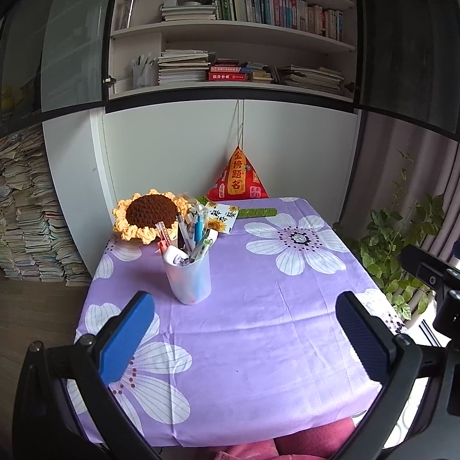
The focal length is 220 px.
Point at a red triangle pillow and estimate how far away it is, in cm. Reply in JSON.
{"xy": [239, 182], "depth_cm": 70.2}
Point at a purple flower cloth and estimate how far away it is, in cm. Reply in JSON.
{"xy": [257, 361], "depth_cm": 27.0}
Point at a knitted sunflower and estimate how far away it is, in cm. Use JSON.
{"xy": [137, 216], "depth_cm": 45.1}
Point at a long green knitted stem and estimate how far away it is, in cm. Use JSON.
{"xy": [251, 213], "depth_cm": 58.0}
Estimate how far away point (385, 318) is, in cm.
31.9
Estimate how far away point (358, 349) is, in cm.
8.0
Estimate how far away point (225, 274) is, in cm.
41.5
